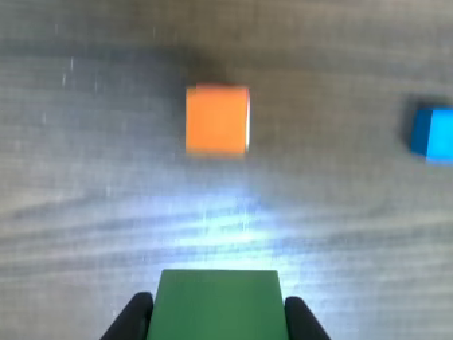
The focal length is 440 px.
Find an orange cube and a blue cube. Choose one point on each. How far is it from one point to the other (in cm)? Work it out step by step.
Orange cube: at (218, 120), depth ≈ 20.8 cm
Blue cube: at (446, 133), depth ≈ 23.3 cm
Difference in the image plane ≈ 12.2 cm
Depth difference = 23.3 - 20.8 = 2.5 cm
Total distance = sqrt(difference in the image plane^2 + depth difference^2) = sqrt(12.2^2 + 2.5^2) = 12.5 cm
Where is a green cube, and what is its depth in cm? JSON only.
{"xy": [218, 321], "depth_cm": 8.5}
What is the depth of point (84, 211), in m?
0.281
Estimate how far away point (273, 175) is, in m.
0.269
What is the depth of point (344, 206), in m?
0.269
